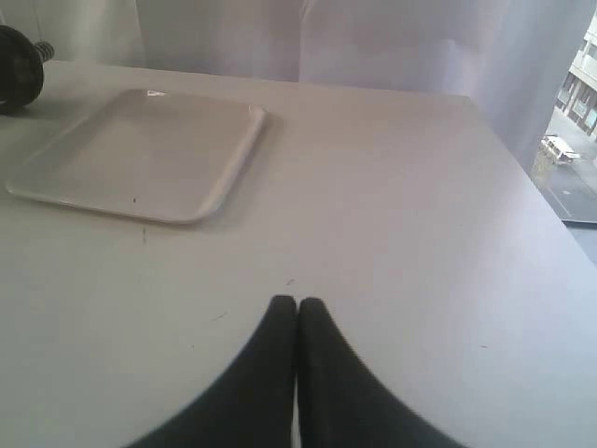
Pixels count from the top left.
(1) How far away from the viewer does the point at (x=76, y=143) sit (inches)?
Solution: Roughly 19.6 inches
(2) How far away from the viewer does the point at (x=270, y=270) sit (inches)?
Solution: Roughly 14.1 inches
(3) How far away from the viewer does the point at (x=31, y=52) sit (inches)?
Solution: Roughly 19.6 inches
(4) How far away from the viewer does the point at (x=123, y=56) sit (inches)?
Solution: Roughly 27.3 inches
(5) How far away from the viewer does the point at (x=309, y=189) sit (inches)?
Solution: Roughly 17.9 inches
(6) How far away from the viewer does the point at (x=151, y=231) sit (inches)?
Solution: Roughly 15.3 inches
